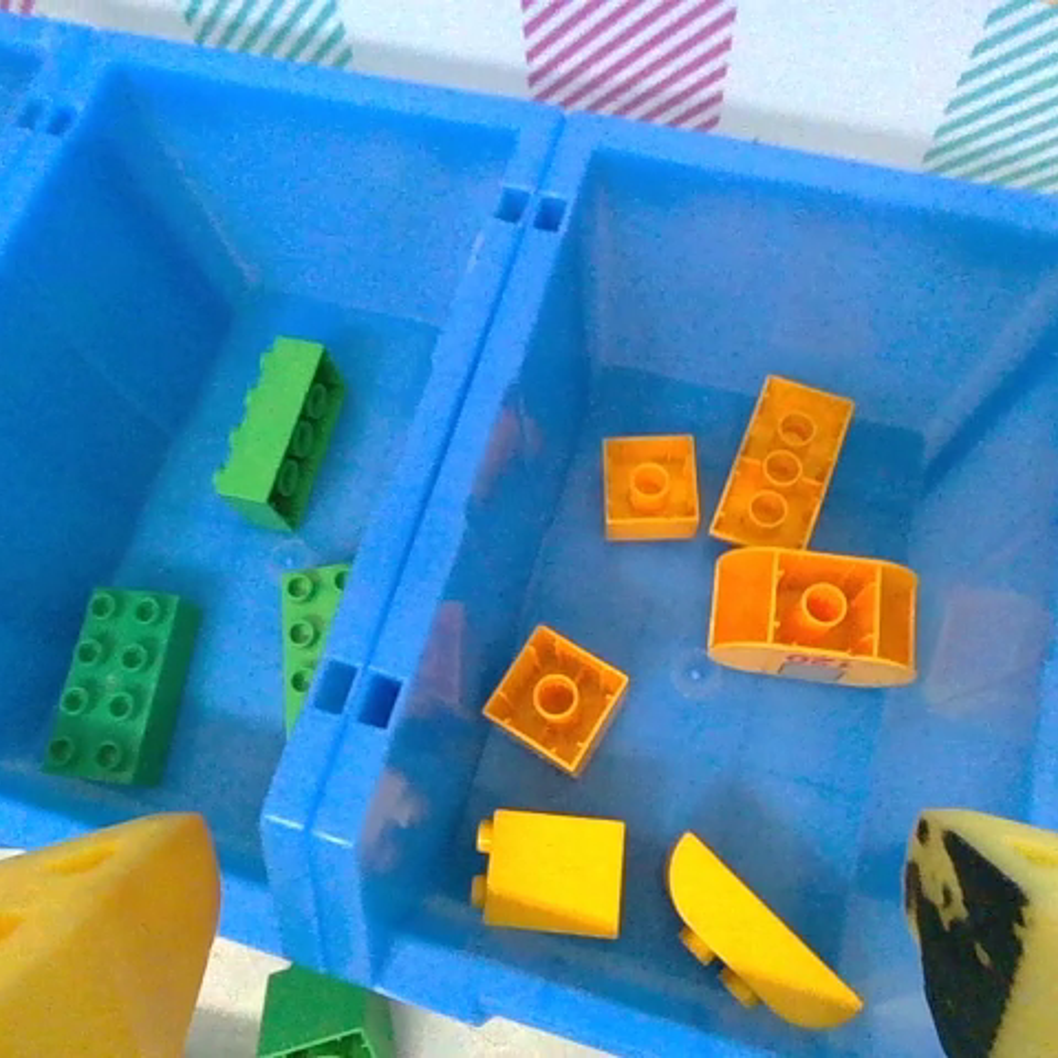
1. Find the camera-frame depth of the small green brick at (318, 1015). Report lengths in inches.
9.7 inches
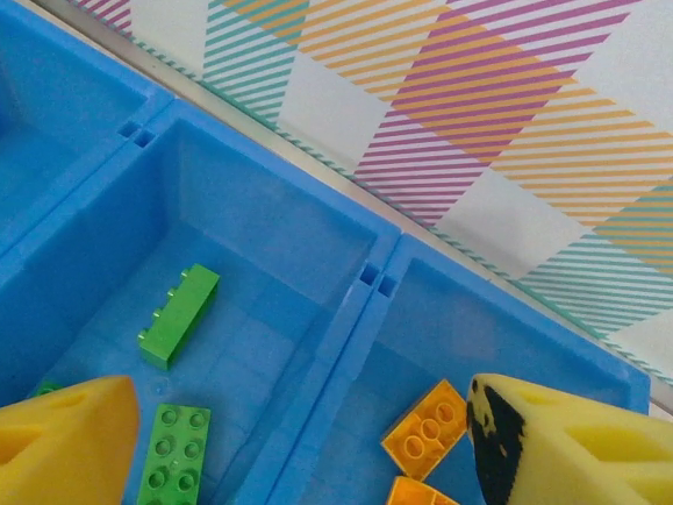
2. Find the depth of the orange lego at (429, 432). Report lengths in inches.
11.6 inches
